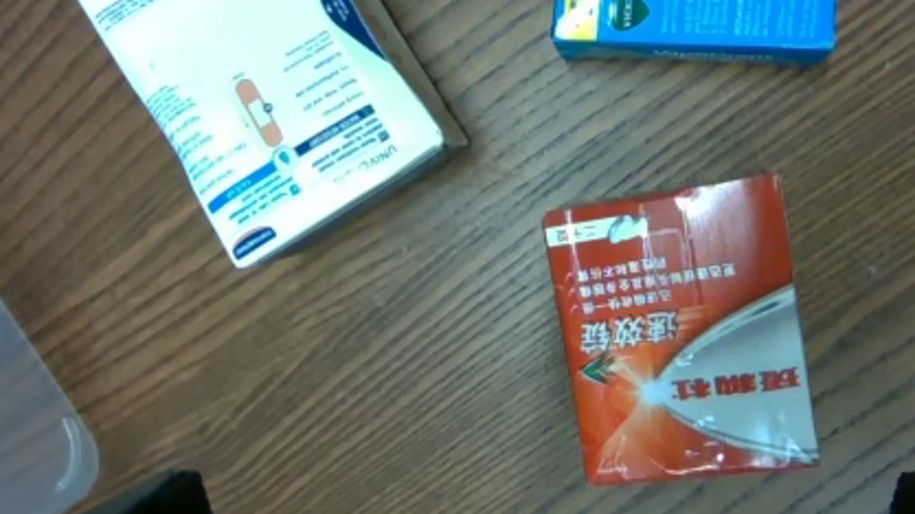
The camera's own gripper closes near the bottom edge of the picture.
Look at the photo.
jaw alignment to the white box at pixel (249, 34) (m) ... left 0.09 / up 0.04
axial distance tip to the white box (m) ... 0.16
